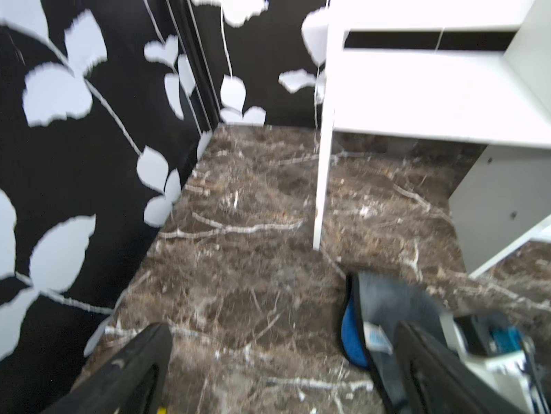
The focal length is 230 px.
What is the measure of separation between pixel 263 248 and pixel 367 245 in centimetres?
18.6

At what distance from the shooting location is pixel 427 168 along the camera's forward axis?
498mm

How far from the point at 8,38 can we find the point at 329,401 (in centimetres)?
53.8

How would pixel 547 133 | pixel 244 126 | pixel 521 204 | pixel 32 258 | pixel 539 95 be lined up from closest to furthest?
pixel 547 133, pixel 539 95, pixel 521 204, pixel 32 258, pixel 244 126

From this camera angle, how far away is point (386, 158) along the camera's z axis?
52.8cm

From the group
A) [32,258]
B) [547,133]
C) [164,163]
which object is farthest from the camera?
[164,163]

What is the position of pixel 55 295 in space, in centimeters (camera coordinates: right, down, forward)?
(-30.6, 11.6, 33.6)

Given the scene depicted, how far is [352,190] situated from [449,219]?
0.597 feet

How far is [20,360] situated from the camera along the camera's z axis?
307 mm

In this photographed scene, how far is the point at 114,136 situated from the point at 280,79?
15.04 inches

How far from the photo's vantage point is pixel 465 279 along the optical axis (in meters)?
0.359

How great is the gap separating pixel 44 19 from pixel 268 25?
369mm

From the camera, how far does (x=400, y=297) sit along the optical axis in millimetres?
315

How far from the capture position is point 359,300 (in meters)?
0.305

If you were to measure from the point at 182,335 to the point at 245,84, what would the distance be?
54.1 cm

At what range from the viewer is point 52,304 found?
33.4cm

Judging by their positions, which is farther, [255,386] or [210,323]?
[210,323]

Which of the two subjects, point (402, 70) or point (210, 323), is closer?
point (402, 70)

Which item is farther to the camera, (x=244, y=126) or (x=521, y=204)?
(x=244, y=126)

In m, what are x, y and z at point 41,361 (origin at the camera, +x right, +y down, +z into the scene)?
(-0.318, 0.196, 0.330)

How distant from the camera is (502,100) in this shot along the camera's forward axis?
0.211 m

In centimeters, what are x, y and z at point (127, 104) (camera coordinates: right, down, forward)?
(-25.9, -16.9, 41.2)

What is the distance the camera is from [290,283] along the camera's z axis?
38.4cm
